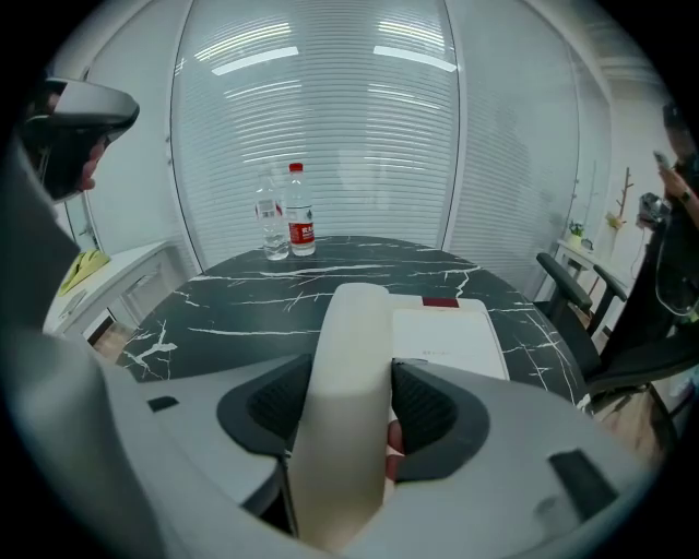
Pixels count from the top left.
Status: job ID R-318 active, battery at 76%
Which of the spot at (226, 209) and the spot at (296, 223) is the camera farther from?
The spot at (226, 209).
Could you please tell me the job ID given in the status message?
The job ID is R-318.
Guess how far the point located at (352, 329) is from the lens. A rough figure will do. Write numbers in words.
One hundred fifteen millimetres.
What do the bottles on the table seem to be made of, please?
They seem to be made of clear plastic.
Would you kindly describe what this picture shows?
A gripper holds a long whitish object above a dark round table with white veins, with clear bottles on it, glass panels with blinds behind, and a person in dark clothes off to the right.
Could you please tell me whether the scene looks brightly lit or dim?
The scene looks brightly lit, with strip lights reflected in the glass.
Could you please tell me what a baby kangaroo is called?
A joey.
